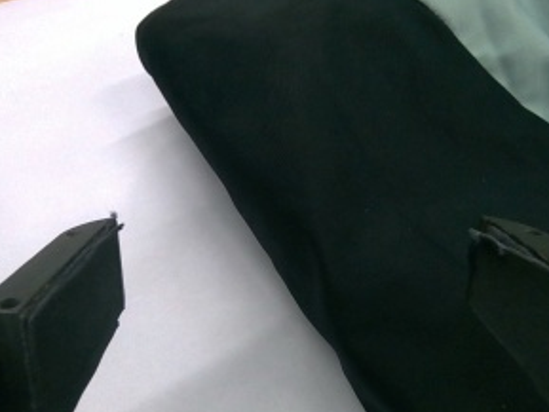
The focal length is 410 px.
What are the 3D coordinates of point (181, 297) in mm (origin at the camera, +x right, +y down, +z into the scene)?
(-36, 35, 156)

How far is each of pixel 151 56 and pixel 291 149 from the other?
7.7 centimetres

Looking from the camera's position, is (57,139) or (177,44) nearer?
(177,44)

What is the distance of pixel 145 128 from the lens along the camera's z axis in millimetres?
221

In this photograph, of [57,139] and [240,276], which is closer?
[240,276]

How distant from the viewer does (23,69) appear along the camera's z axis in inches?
10.03

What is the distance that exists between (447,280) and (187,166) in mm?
128

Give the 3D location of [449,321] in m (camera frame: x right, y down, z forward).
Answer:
(0.050, 0.034, 0.121)

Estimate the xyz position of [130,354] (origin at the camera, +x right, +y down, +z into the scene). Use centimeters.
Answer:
(-5.1, 5.2, 14.1)

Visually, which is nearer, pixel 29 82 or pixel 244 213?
pixel 244 213

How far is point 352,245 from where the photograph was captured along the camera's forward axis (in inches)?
5.54

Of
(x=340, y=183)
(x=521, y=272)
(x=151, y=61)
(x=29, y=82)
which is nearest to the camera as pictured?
(x=521, y=272)

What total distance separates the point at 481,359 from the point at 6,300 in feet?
0.372

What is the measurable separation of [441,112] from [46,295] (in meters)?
0.171

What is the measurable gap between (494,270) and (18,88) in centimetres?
26.7

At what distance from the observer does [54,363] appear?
0.067m

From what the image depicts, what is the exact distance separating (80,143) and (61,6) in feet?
0.560

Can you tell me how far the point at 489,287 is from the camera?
8.5 centimetres

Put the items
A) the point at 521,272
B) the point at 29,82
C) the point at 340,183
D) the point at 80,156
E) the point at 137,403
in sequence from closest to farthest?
the point at 521,272 → the point at 137,403 → the point at 340,183 → the point at 80,156 → the point at 29,82

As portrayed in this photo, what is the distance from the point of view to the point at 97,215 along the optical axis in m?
0.180

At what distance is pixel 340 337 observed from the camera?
4.75 inches

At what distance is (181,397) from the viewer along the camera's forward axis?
132 millimetres

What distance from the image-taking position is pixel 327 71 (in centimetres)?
17.9
